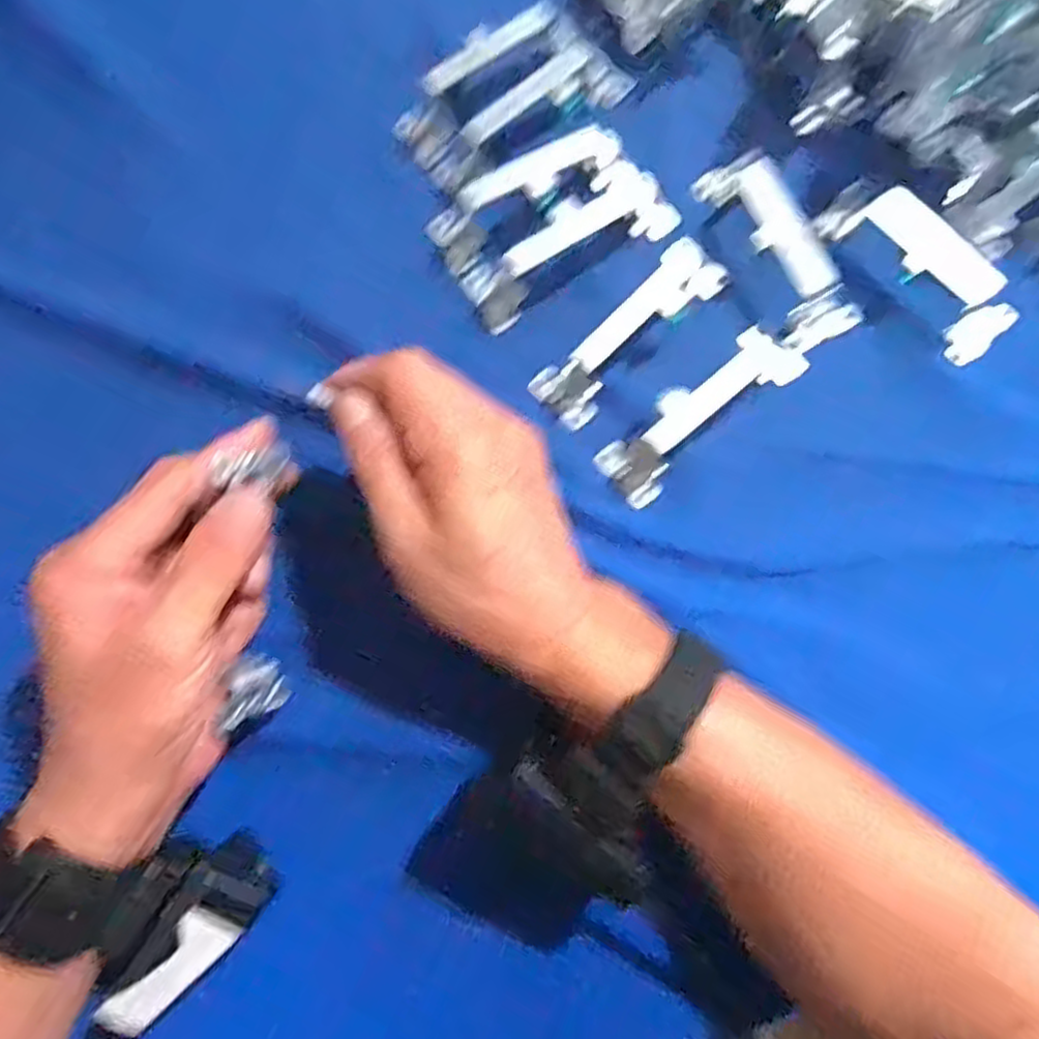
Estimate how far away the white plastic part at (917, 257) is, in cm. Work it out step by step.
Opposite edges: (844, 190), (996, 340)
True size ≈ 10.4 cm
Size in the image = √((996 - 844)² + (340 - 190)²) = 214 px
Focal length ≈ 750 px
Distance from the camera = focal length · true size / size in the image = 750 · 10.4 / 214 = 36.4 cm
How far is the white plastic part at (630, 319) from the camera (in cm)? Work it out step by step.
Opposite edges: (548, 410), (707, 255)
True size ≈ 10.6 cm
Size in the image = √((707 - 548)² + (410 - 255)²) = 222 px
Distance from the camera = focal length · true size / size in the image = 750 · 10.6 / 222 = 35.8 cm
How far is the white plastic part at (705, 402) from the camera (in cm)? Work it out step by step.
Opposite edges: (613, 487), (782, 342)
True size ≈ 10.4 cm
Size in the image = √((782 - 613)² + (487 - 342)²) = 223 px
Distance from the camera = focal length · true size / size in the image = 750 · 10.4 / 223 = 35.0 cm
